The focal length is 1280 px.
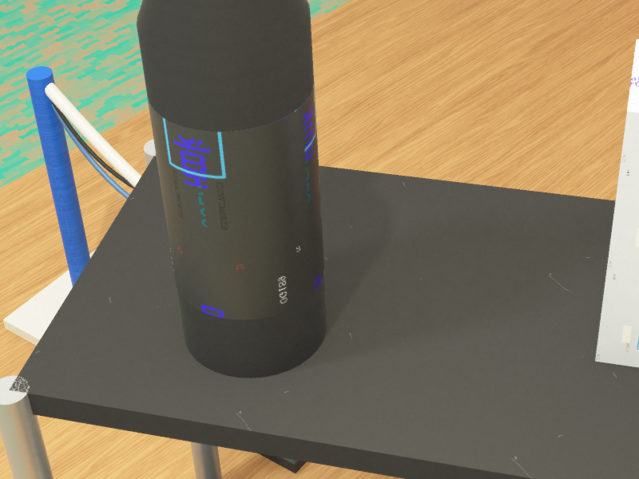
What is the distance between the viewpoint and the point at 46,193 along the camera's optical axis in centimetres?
134.4

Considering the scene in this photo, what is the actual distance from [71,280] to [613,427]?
66.5 centimetres

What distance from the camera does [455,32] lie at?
61.71 inches

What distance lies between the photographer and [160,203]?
763 mm

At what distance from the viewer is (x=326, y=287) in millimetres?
697

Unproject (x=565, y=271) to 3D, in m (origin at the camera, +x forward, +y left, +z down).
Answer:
(0.699, -0.134, 0.018)

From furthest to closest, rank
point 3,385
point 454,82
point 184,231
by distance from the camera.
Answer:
point 454,82 > point 3,385 > point 184,231

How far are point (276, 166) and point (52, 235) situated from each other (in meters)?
0.761

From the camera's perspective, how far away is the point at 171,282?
27.81 inches

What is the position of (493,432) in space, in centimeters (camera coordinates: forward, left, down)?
(61.0, -8.3, 9.2)

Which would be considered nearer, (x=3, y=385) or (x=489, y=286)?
(x=3, y=385)

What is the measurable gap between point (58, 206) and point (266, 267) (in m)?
0.542

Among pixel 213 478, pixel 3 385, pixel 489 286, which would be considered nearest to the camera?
pixel 3 385

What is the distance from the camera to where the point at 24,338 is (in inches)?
45.93

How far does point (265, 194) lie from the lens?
0.576 meters

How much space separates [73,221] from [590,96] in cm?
63.3

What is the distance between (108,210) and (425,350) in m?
0.720

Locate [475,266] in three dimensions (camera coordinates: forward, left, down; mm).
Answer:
(705, -86, 15)

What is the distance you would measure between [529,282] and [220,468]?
0.395 meters

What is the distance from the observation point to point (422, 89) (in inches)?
57.89

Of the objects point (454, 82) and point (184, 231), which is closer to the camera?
point (184, 231)

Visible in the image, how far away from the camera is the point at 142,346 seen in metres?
0.667
